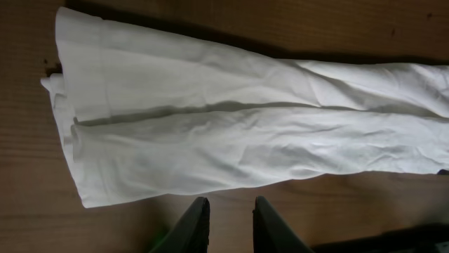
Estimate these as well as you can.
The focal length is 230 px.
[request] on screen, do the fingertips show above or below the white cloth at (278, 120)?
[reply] below
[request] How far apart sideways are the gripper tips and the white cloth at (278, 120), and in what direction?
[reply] right by 4.8 cm
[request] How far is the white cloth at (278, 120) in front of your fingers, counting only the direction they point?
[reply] 12.1 cm
